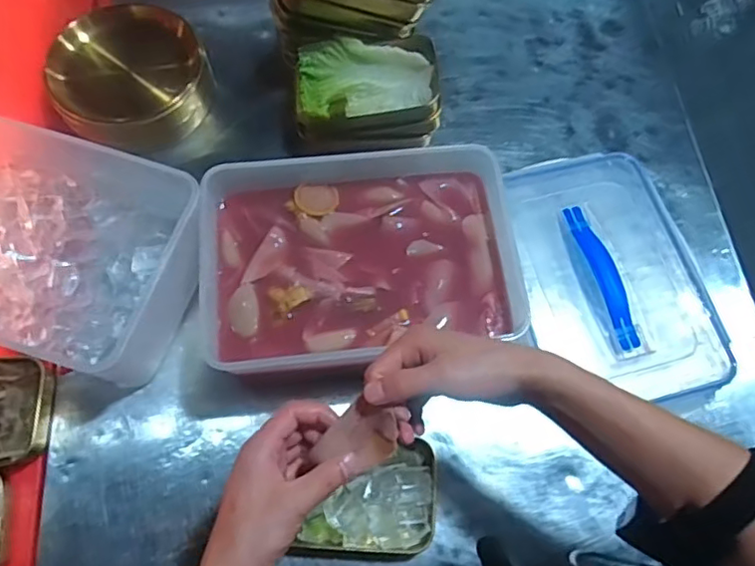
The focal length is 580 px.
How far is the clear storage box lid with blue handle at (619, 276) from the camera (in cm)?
69.2
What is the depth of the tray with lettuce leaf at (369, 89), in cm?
74.0
